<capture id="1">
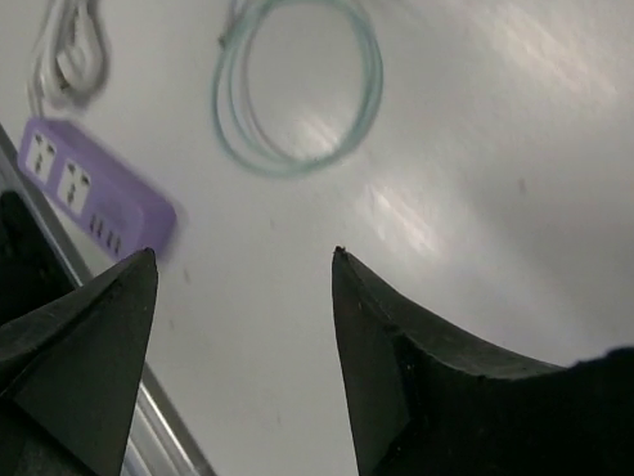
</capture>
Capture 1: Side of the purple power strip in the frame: left.
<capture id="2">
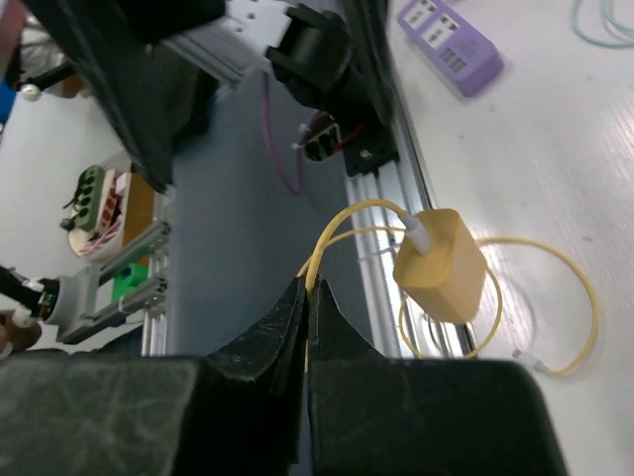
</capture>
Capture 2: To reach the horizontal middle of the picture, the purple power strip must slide left.
